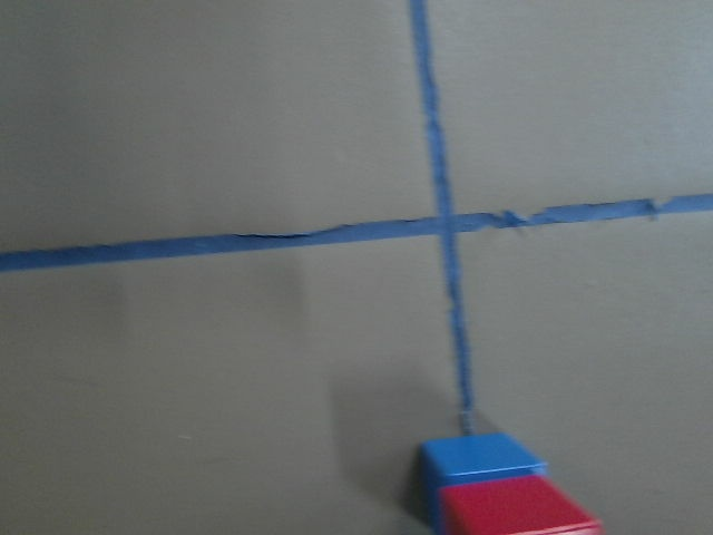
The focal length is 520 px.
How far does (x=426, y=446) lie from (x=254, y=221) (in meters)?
0.154

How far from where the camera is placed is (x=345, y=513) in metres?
0.285

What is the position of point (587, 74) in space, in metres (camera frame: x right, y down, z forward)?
(0.134, -0.114, 0.301)

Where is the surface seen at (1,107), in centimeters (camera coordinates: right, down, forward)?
(-18.5, -8.5, 26.9)

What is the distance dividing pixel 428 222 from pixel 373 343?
0.244 ft

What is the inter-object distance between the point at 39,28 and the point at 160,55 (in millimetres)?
64

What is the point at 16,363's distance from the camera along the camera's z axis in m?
0.268

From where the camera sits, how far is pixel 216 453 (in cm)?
27.8

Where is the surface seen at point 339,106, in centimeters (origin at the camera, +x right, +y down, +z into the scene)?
(-1.0, -9.1, 28.6)

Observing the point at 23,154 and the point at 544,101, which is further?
the point at 544,101

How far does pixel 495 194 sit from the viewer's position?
11.61 inches

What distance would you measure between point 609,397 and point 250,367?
0.680 ft

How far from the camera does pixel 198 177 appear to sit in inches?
10.96

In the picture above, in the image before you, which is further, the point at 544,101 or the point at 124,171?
the point at 544,101

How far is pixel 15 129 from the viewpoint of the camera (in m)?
0.269

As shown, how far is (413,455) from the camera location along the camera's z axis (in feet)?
0.948

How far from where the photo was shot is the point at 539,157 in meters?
0.298

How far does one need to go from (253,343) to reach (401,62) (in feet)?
0.577

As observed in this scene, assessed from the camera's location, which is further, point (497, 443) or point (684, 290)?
point (684, 290)

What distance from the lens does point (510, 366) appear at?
295 mm

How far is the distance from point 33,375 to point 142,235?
0.091 m
